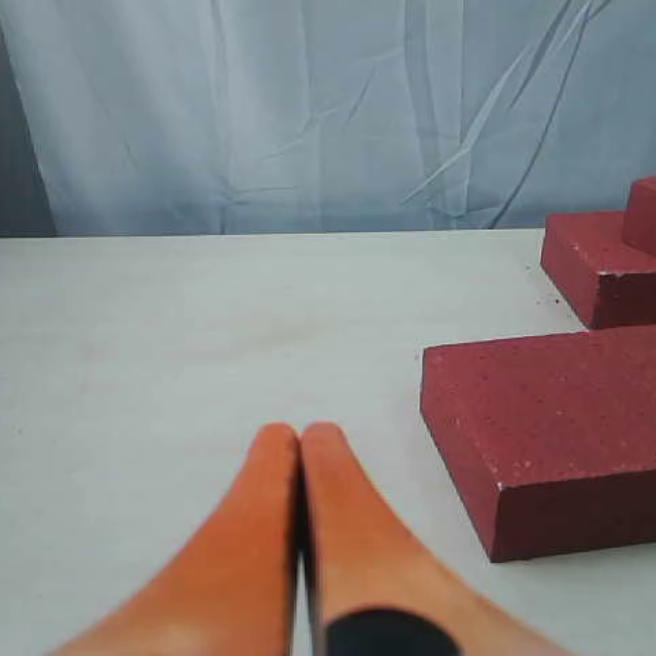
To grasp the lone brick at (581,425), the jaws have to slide right.
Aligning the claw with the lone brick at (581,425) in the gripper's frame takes 5.6 in right and 4.2 in down.
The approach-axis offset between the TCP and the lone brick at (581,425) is 7.6 in.
